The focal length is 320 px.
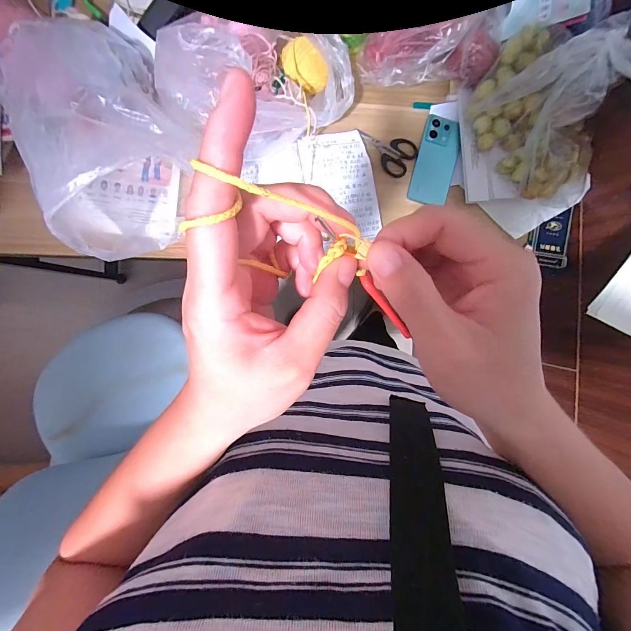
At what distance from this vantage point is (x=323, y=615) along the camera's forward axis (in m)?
0.149

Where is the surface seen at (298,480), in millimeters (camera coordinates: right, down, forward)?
(-10, 100, 194)

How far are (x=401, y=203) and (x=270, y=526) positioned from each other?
0.556 meters

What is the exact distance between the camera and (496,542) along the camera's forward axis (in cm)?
16.7

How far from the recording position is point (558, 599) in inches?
6.24

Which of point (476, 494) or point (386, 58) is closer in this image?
point (476, 494)

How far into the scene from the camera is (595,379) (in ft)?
1.876

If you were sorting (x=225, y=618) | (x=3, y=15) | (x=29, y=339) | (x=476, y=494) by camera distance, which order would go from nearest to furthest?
(x=225, y=618)
(x=476, y=494)
(x=3, y=15)
(x=29, y=339)

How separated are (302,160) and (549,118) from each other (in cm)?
38.6

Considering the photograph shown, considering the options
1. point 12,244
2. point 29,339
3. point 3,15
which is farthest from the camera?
point 29,339

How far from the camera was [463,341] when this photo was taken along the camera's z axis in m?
0.141

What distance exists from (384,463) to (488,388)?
90 mm

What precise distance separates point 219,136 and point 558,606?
0.843 ft

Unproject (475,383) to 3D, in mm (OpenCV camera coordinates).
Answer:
(75, 32, 148)

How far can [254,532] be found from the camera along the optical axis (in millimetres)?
172

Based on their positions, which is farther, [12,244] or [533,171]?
[12,244]

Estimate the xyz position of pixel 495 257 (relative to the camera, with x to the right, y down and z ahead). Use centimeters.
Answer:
(8.1, -2.6, 14.4)

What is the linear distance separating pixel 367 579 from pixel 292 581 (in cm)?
3.8

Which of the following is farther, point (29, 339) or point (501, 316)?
point (29, 339)

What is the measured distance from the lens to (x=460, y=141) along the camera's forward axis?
59.4 centimetres

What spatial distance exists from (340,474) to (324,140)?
0.547 m

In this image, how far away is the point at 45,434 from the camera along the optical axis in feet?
2.606

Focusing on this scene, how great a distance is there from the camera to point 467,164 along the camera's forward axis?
1.927ft
